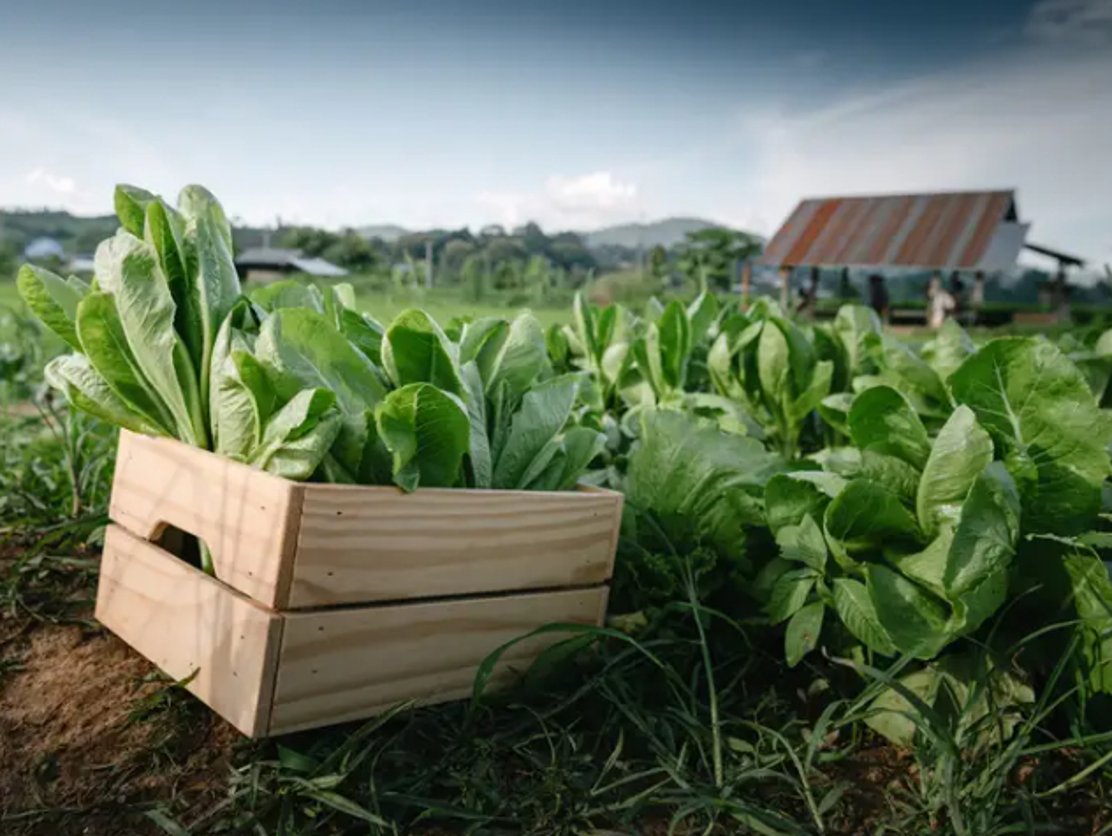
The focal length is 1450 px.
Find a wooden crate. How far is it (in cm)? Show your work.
Location: (340, 583)
Edges: (101, 579), (607, 590)
Apparent span = sqrt((607 - 101)^2 + (590 - 579)^2) = 506 px
Real span ≈ 37.8 cm
Depth = focal length * real span / apparent span = 1450 * 37.8 / 506 = 108.3 cm
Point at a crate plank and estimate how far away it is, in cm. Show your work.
Location: (410, 653)
Edges: (277, 685), (604, 604)
Apparent span = sqrt((604 - 277)^2 + (685 - 604)^2) = 337 px
Real span ≈ 25.1 cm
Depth = focal length * real span / apparent span = 1450 * 25.1 / 337 = 108.0 cm
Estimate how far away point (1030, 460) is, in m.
1.115
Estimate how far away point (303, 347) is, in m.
1.063
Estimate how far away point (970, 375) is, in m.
1.163
